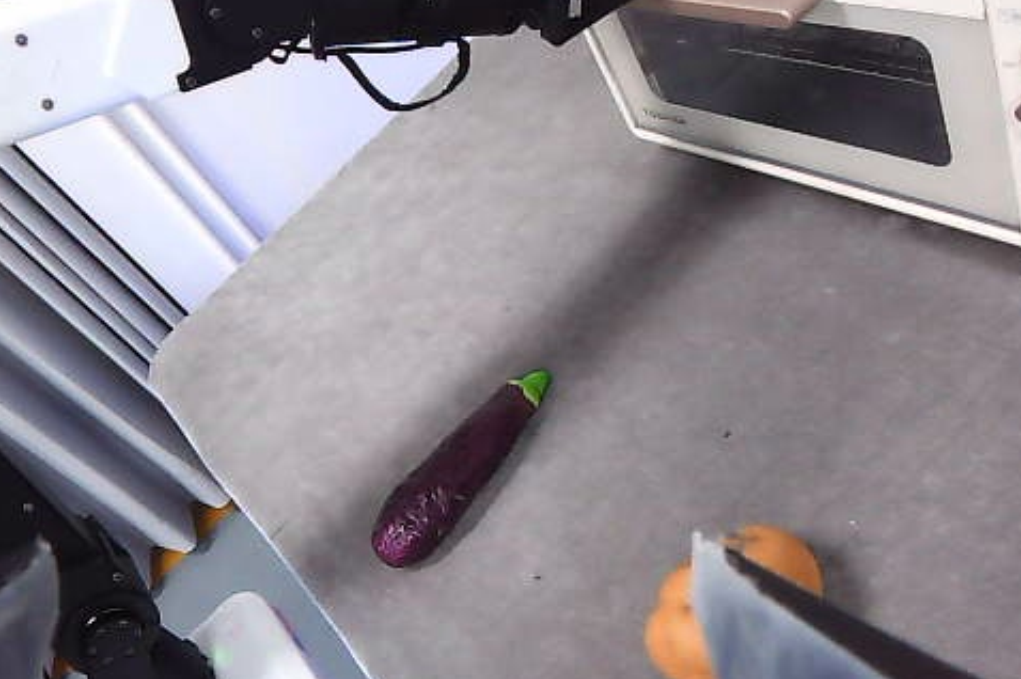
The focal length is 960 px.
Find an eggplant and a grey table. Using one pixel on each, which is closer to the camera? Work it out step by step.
Eggplant: pixel (456, 472), depth ≈ 62.2 cm
Grey table: pixel (586, 278), depth ≈ 70.6 cm
Comparison: 62.2 < 70.6
Closer: eggplant
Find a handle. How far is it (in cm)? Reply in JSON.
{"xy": [737, 1], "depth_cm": 49.4}
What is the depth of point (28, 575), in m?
0.116
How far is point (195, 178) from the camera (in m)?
1.511
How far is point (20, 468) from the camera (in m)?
0.536
